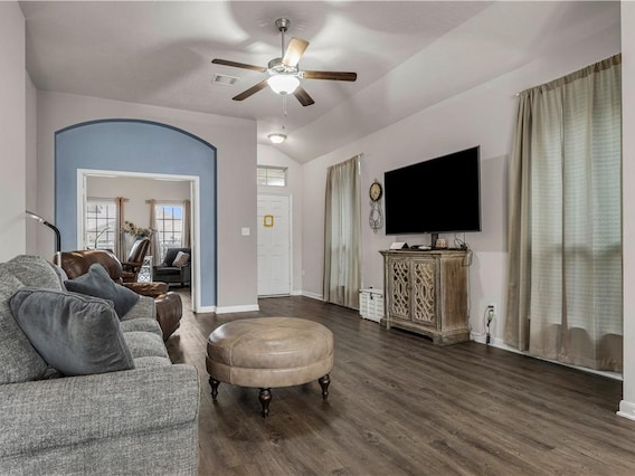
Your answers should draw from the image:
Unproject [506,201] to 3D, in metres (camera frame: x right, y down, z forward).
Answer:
(1.87, -0.36, 3.90)

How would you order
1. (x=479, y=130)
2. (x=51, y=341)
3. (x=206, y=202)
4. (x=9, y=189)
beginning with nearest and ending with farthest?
(x=51, y=341)
(x=9, y=189)
(x=479, y=130)
(x=206, y=202)

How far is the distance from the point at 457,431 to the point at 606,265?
1848 millimetres

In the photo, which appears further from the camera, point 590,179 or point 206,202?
point 206,202

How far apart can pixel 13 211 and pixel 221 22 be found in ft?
7.37

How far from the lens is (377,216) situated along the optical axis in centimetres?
572

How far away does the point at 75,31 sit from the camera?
3448 mm

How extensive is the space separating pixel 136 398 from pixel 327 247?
567 cm

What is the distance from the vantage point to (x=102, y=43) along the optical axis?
12.0 feet

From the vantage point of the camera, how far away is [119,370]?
1346mm

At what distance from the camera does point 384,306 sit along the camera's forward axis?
4.97m

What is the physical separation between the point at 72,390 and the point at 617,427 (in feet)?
8.96

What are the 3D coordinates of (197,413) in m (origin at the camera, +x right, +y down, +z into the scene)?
(-0.42, 0.61, 1.34)

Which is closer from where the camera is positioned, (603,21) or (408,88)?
(603,21)

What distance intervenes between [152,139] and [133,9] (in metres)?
2.55

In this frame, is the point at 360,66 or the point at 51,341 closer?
the point at 51,341

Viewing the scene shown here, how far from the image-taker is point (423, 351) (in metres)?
3.80

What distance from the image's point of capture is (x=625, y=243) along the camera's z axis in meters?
2.38

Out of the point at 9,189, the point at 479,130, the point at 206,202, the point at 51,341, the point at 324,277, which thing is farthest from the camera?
the point at 324,277

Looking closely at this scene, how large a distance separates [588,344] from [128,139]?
5.70 m

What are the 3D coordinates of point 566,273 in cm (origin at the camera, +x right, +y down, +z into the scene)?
(204, 29, 326)

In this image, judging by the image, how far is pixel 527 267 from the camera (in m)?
3.58

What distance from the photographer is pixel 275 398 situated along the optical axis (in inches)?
104
